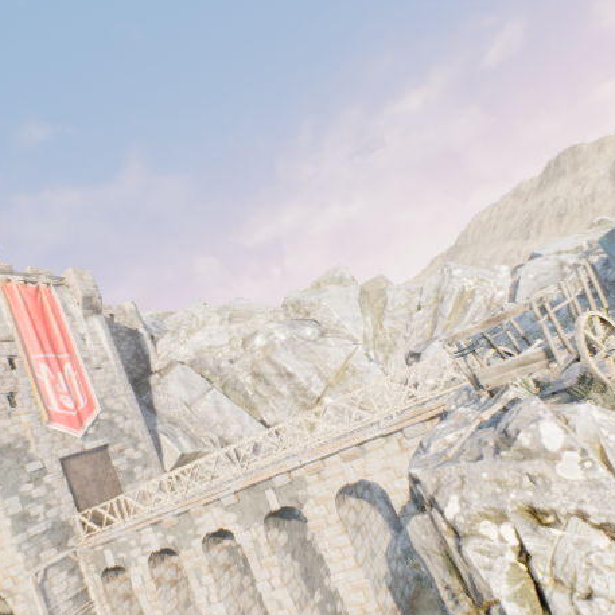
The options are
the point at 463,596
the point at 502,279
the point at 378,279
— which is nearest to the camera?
the point at 463,596

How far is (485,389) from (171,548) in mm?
15002

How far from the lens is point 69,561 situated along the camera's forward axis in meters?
17.3

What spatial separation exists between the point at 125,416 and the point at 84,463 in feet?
12.9

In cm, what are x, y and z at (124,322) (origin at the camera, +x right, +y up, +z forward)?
(-1404, -129, 3229)

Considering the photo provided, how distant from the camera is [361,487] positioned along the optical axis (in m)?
16.4

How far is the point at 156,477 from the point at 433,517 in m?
22.7

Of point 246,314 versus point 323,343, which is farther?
point 246,314

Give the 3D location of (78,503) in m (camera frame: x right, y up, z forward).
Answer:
(-10.96, -9.45, 19.18)

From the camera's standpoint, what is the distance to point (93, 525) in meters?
17.4

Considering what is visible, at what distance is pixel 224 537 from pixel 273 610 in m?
3.65

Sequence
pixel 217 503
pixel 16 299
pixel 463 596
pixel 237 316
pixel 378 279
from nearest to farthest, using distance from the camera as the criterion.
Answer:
1. pixel 463 596
2. pixel 217 503
3. pixel 16 299
4. pixel 237 316
5. pixel 378 279

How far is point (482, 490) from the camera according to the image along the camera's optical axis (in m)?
4.41

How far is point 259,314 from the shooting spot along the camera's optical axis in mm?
39177

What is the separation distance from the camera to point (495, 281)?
32886mm

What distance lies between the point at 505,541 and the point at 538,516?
0.41 metres

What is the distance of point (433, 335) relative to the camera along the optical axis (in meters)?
31.9

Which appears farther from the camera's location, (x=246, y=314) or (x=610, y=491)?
(x=246, y=314)

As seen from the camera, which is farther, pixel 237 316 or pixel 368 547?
pixel 237 316

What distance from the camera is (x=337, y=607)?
16264 millimetres

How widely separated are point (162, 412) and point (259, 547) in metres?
16.0

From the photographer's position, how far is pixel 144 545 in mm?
16631

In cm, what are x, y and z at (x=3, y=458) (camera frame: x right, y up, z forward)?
(-1304, -650, 1722)
